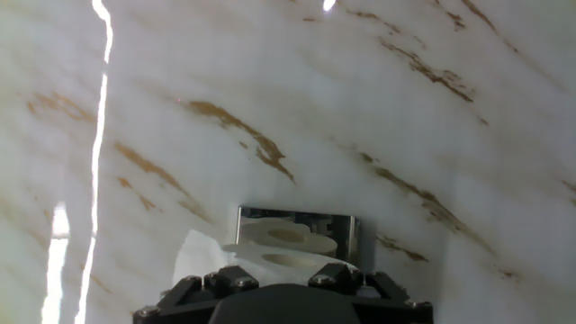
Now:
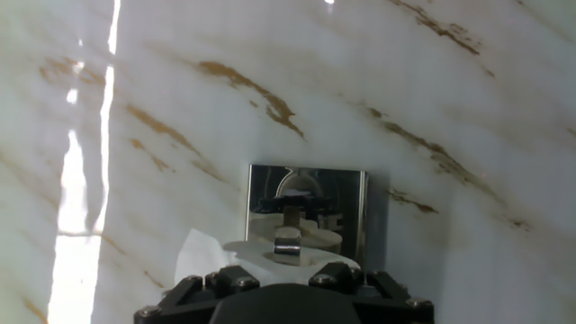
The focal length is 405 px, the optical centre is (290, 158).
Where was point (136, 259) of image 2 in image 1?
[122, 299]
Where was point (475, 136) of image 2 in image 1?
[467, 184]
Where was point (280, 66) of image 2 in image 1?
[271, 107]
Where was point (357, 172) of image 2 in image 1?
[347, 217]
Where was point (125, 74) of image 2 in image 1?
[115, 112]
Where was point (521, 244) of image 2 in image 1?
[511, 295]
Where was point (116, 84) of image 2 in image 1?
[106, 121]
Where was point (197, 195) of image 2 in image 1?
[185, 236]
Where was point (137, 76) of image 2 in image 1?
[126, 113]
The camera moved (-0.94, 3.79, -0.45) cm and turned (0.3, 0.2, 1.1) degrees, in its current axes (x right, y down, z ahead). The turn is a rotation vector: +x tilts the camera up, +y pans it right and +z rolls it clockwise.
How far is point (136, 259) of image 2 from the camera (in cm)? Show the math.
Match in image 1: (122, 299)
Lens distortion: small
Without the rotation = (122, 299) rotated by (-0.3, -0.2, -1.1) degrees = (123, 305)
Disparity in y = 305 - 259 = 46 px
Pixels from centre = 305 - 158 = 147 px
Depth = (focal length · move down - pixels from centre · move ahead) / disparity = (405 · 3.79 - 147 · (-0.45)) / 46 = (1534.95 - (-66.15)) / 46 = 1601.1 / 46 = 34.8 cm
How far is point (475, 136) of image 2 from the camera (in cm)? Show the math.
Match in image 1: (467, 184)
Lens distortion: small
Without the rotation = (467, 184) rotated by (-0.3, -0.2, -1.1) degrees = (466, 183)
Disparity in y = 183 - 136 = 47 px
Pixels from centre = 183 - 158 = 25 px
Depth = (focal length · move down - pixels from centre · move ahead) / disparity = (405 · 3.79 - 25 · (-0.45)) / 47 = (1534.95 - (-11.25)) / 47 = 1546.2 / 47 = 32.9 cm
